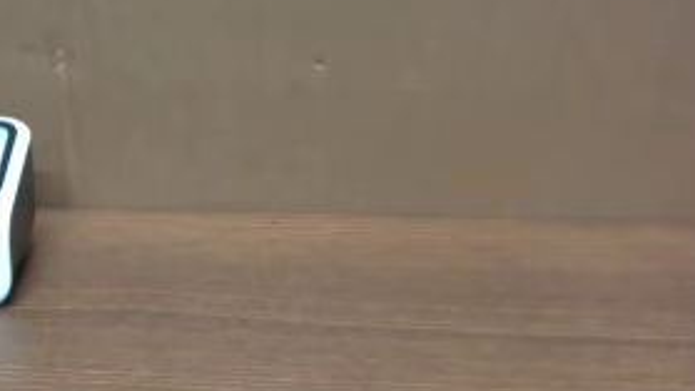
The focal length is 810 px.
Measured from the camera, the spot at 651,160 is 25.0 in away.
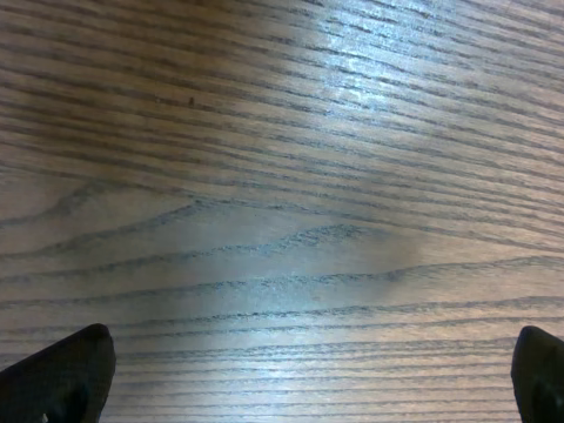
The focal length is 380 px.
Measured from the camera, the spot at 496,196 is 5.1 in away.
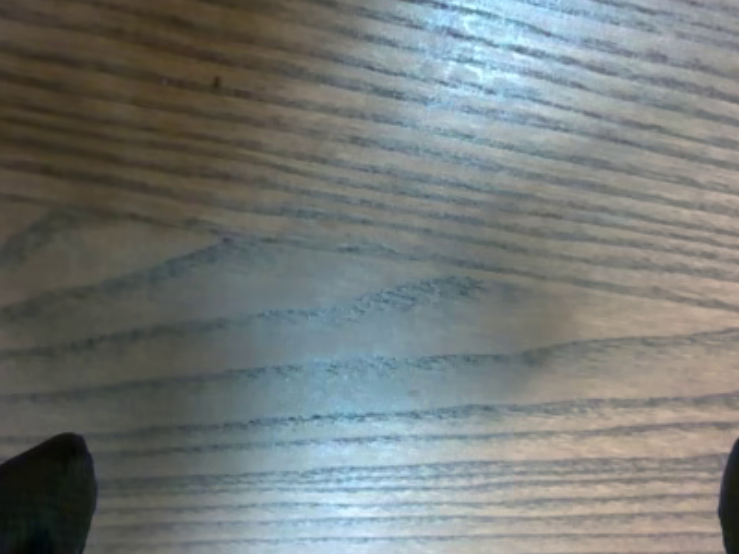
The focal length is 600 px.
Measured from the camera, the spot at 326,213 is 4.9 in away.
